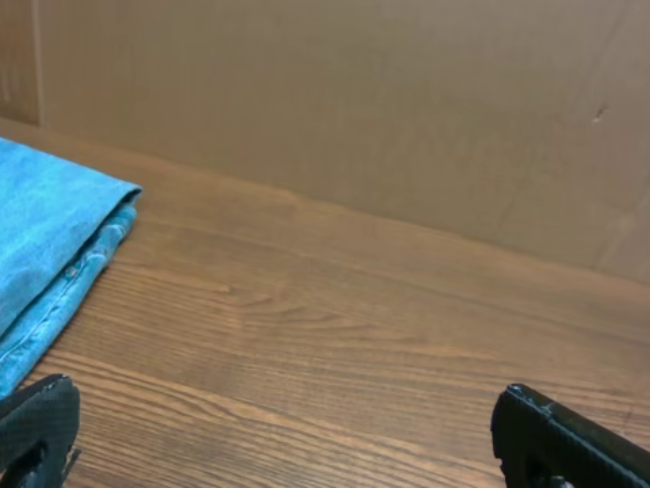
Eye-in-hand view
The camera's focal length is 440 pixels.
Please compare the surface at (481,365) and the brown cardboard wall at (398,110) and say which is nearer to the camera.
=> The surface at (481,365)
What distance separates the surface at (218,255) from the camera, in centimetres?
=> 43.4 cm
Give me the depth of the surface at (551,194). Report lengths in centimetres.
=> 60.7 cm
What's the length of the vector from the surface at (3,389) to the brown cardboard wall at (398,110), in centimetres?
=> 50.2 cm
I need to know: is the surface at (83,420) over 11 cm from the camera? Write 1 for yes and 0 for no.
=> 1
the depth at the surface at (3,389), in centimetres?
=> 23.9 cm
